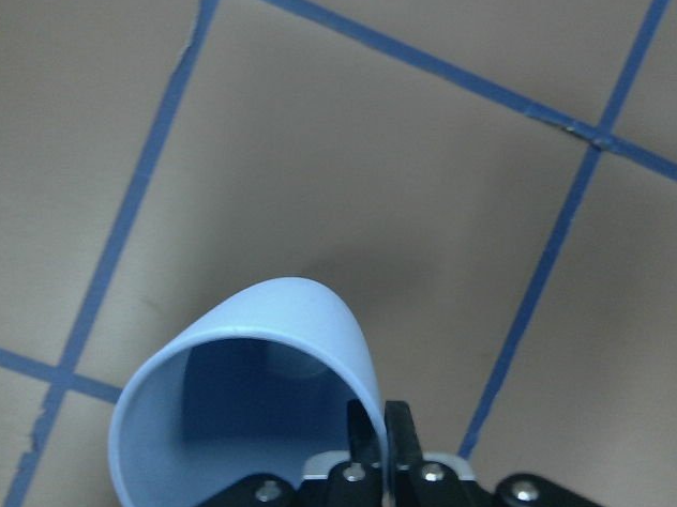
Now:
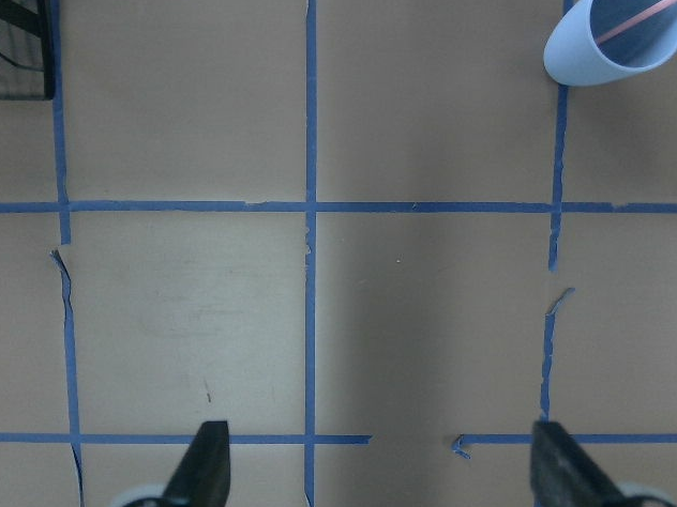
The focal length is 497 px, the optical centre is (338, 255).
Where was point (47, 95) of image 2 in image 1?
out of view
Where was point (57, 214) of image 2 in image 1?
out of view
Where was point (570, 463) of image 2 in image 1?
on the gripper
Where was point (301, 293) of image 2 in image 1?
out of view
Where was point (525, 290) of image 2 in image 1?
out of view
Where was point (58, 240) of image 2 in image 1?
out of view
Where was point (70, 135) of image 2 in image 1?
out of view
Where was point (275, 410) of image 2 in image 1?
out of view
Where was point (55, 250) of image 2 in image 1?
out of view
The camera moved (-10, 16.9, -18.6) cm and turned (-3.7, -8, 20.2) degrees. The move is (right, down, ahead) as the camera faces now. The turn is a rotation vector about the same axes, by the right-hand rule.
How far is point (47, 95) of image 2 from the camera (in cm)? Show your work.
Match in image 1: out of view, so can't triangulate
Depth by eye ≈ 47.0 cm
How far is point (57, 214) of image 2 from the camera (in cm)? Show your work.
Match in image 1: out of view, so can't triangulate
Depth by eye ≈ 48.6 cm
